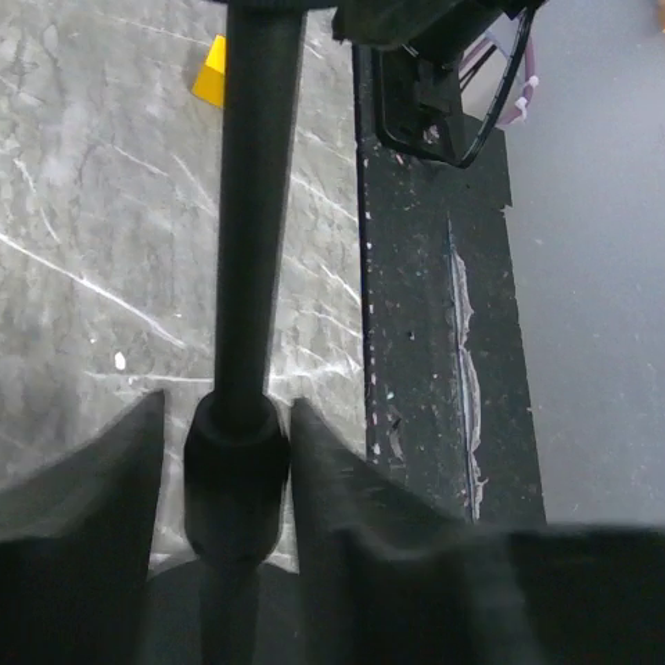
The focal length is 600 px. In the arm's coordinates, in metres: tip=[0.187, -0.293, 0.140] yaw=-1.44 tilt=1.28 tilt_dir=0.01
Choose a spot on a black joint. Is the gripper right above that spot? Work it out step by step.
Black joint: pixel (234, 464)
Where the gripper would land: (126, 473)
Offset right in the picture ≈ -0.007 m (measured parallel to the ground, though from here the point appears right of the landing spot)
Offset up in the picture ≈ -0.018 m
Picture right, in the arm's axes = (cos(yaw), sin(yaw)) = (cos(-1.44), sin(-1.44)) = (0.130, -0.991)
Picture up, in the arm's axes = (-sin(yaw), cos(yaw)) = (0.991, 0.130)
Move = offset right × picture right + offset up × picture up = -0.007 × (0.130, -0.991) + (-0.018) × (0.991, 0.130) = (-0.019, 0.005) m
Target = tip + move = (0.187, -0.293) + (-0.019, 0.005) = (0.168, -0.288) m
Distance to move = √((-0.019)² + 0.005²) = 0.01965 m
Lined up (within 0.02 m)? 0.01965 < 0.02, so yes
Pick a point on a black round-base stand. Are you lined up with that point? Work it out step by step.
Black round-base stand: pixel (280, 615)
Where the gripper would land: (126, 473)
Offset right in the picture ≈ 0.075 m
Offset up in the picture ≈ -0.057 m
Picture right, in the arm's axes = (cos(yaw), sin(yaw)) = (cos(-1.44), sin(-1.44)) = (0.130, -0.991)
Picture up, in the arm's axes = (-sin(yaw), cos(yaw)) = (0.991, 0.130)
Move = offset right × picture right + offset up × picture up = 0.075 × (0.130, -0.991) + (-0.057) × (0.991, 0.130) = (-0.047, -0.082) m
Target = tip + move = (0.187, -0.293) + (-0.047, -0.082) = (0.140, -0.375) m
Distance to move = √((-0.047)² + (-0.082)²) = 0.095 m
Lined up (within 0.02 m)? 0.095 ≥ 0.02, so no
